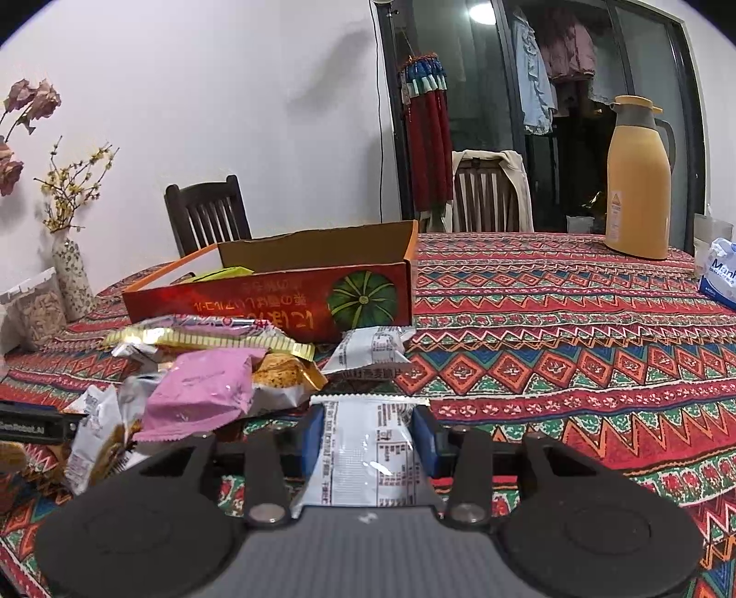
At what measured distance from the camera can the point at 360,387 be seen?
9.58 inches

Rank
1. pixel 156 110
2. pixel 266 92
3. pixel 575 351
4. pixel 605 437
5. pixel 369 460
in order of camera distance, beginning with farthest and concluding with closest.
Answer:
pixel 266 92 > pixel 156 110 > pixel 575 351 > pixel 605 437 > pixel 369 460

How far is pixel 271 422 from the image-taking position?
0.21 m

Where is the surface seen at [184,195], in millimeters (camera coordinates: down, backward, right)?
(-448, -936, -605)

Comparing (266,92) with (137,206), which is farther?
(266,92)

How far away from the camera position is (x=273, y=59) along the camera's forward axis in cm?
141.5

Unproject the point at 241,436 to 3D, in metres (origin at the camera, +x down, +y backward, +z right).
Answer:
(0.068, -0.205, -0.083)

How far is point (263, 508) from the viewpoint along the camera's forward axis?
5.6 cm

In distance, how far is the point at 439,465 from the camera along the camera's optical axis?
0.299 ft

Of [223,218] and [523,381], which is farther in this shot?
[223,218]

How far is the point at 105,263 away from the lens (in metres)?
0.68

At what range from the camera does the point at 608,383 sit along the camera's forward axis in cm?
20.3

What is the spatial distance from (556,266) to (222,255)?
0.53 m

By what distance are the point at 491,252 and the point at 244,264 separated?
41.1 cm

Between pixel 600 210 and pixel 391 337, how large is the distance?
158.70 inches

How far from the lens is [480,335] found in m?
0.29

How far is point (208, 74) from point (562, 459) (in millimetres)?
1540

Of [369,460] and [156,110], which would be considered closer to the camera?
[369,460]

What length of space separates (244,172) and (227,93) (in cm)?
38.5

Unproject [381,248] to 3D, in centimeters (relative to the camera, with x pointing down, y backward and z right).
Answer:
(-11.9, -47.9, 1.7)

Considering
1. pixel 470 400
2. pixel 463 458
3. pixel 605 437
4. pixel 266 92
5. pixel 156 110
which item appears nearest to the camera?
pixel 463 458

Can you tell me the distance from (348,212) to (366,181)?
0.730 feet

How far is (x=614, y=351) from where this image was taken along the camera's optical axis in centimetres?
23.8
